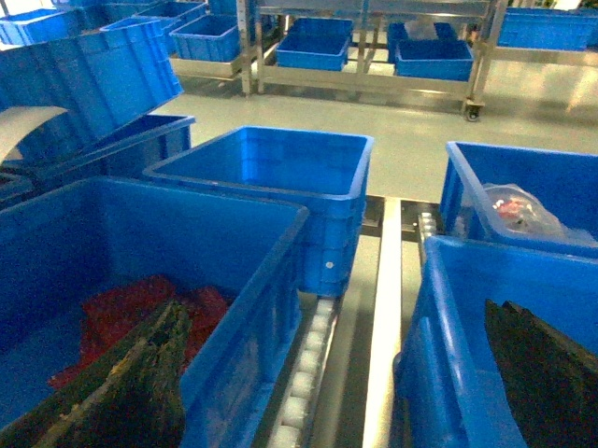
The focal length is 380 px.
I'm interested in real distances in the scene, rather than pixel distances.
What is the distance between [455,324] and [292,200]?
28.8 centimetres

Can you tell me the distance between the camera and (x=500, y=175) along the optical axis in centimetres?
82.0

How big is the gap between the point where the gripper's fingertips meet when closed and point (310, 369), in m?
0.382

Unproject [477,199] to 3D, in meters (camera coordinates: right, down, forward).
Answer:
(0.239, -0.047, 0.531)

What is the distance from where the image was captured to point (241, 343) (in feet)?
0.980

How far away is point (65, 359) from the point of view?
0.438 metres

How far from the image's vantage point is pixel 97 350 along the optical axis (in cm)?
41.4

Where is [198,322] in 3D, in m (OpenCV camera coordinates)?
(-0.134, 0.110, 0.461)

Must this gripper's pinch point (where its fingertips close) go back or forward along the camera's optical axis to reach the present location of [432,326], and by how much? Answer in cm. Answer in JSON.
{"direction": "forward", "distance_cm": 18.3}

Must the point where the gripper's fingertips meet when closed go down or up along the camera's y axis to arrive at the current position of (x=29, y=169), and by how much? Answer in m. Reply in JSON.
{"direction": "up", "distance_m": 0.112}

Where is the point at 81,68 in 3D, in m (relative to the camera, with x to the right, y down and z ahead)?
(-0.376, -0.273, 0.623)

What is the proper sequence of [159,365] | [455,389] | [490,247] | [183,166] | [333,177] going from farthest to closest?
1. [333,177]
2. [183,166]
3. [490,247]
4. [455,389]
5. [159,365]

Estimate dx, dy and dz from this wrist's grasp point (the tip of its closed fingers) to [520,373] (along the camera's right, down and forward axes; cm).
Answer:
(4.1, 1.0, -1.3)

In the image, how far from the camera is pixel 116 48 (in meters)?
0.697

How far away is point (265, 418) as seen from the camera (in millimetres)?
416

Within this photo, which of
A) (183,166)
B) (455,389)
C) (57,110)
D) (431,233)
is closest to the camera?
(455,389)

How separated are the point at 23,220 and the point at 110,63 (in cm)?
38.6

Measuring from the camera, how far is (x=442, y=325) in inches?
10.20

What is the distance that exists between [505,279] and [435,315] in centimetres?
15.3

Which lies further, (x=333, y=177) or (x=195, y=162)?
(x=333, y=177)

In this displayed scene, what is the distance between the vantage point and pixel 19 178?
1.676ft

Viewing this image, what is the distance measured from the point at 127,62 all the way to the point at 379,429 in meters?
0.763

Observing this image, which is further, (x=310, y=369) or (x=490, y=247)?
(x=310, y=369)

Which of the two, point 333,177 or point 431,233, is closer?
point 431,233

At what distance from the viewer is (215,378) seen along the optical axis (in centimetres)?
25.2

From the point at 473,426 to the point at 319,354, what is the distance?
306 millimetres

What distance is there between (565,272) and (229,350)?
33.2cm
